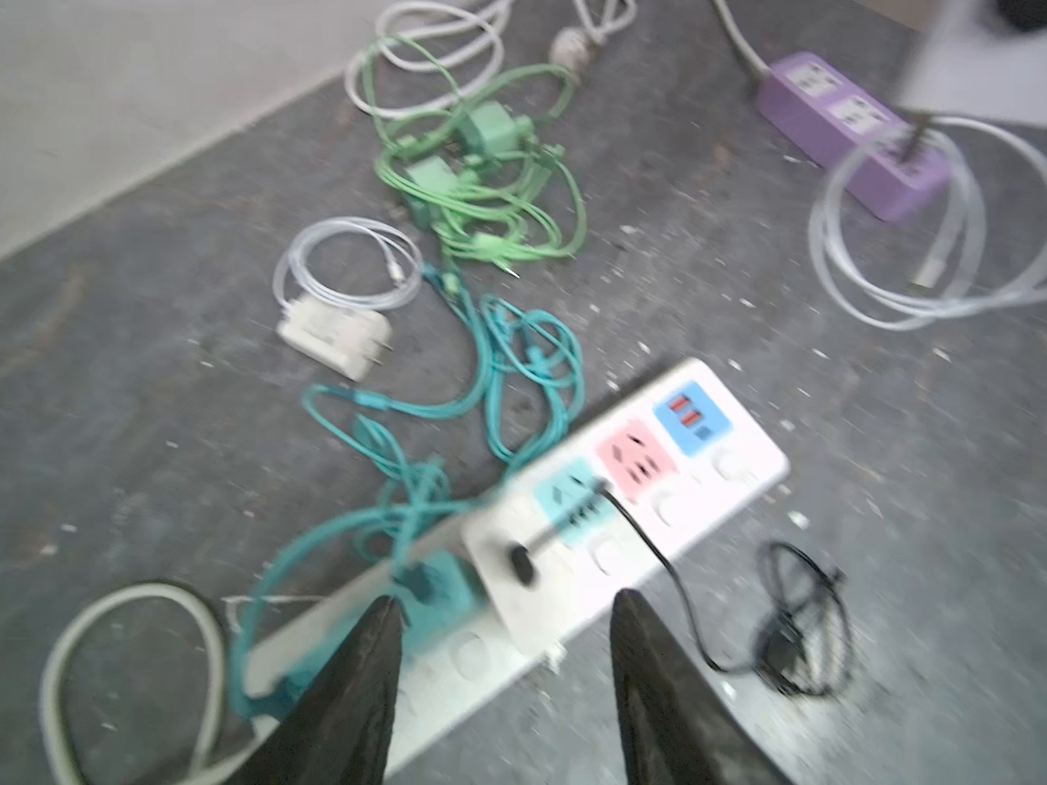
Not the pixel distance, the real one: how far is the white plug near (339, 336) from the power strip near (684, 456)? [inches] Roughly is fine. Around 9 inches, point to point.
